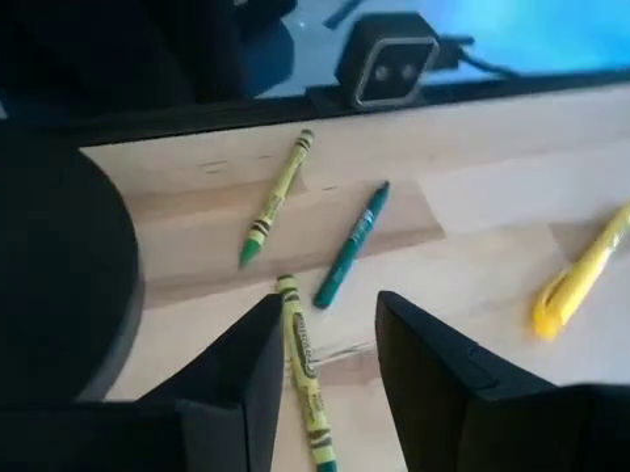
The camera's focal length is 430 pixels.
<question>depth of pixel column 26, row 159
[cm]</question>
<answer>~17.3 cm</answer>
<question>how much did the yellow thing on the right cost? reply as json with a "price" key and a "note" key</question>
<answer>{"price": null, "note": "can't tell the price from a photo"}</answer>
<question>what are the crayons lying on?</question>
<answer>a light wooden surface</answer>
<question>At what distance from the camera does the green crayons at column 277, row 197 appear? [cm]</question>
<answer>~22.2 cm</answer>
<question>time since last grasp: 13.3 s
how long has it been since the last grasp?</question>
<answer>13.3 s</answer>
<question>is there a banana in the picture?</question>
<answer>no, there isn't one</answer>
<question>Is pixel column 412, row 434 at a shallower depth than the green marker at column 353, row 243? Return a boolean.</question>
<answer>true</answer>
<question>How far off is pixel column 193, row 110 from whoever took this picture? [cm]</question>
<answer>~23.6 cm</answer>
